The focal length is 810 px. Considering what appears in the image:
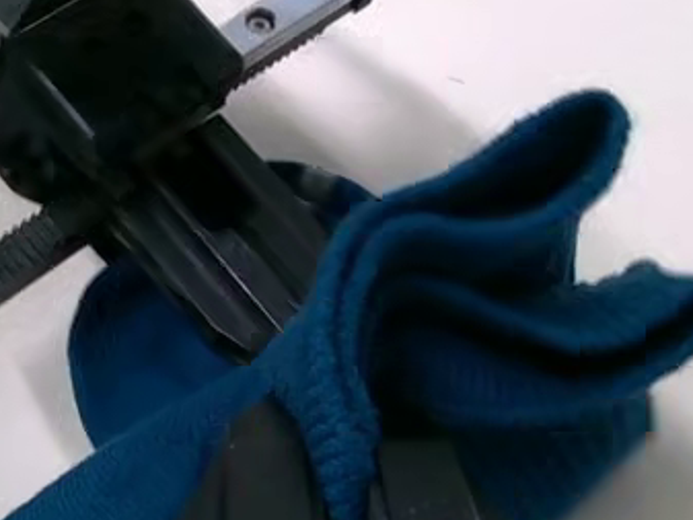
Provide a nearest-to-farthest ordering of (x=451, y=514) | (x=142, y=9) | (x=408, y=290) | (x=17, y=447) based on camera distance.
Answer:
(x=451, y=514)
(x=408, y=290)
(x=142, y=9)
(x=17, y=447)

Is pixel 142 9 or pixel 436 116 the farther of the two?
pixel 436 116

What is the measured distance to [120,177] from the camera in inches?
5.59

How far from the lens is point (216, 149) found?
0.150m

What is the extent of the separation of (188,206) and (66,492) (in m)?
0.059

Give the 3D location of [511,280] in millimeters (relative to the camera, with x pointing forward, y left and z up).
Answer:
(102, -20, -3)

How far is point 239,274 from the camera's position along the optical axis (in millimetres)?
141

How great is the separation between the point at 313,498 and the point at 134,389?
0.109m

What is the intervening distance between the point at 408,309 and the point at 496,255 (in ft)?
0.040

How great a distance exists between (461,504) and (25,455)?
0.483 feet

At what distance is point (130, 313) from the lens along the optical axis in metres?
0.182

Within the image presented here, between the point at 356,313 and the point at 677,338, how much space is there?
0.134ft

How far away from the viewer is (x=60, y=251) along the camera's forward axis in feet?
0.481

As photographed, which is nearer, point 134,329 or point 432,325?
point 432,325

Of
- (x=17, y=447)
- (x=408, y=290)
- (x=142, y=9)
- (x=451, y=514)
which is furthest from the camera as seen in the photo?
(x=17, y=447)

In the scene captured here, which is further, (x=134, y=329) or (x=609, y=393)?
(x=134, y=329)

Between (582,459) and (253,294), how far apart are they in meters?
0.060

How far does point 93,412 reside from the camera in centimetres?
16.9

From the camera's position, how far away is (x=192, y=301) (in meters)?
0.142

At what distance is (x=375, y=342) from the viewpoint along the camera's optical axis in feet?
0.313

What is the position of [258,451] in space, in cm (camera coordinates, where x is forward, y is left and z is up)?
(7.3, 0.8, -1.8)

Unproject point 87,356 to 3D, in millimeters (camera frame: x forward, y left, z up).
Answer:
(179, 60, -22)

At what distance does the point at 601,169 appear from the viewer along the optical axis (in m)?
0.104
